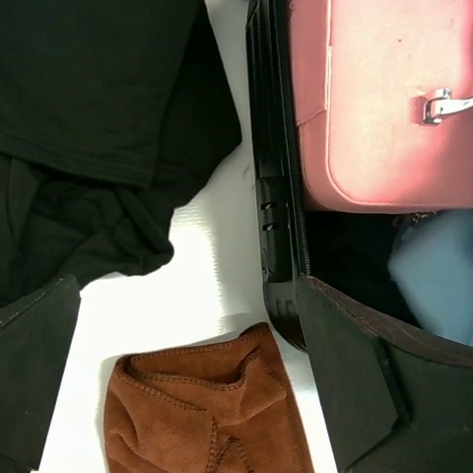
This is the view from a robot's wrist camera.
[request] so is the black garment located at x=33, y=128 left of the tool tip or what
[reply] Yes
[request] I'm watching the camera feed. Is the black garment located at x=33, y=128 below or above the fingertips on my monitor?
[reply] Above
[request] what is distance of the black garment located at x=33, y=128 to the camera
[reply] ~29.6 cm
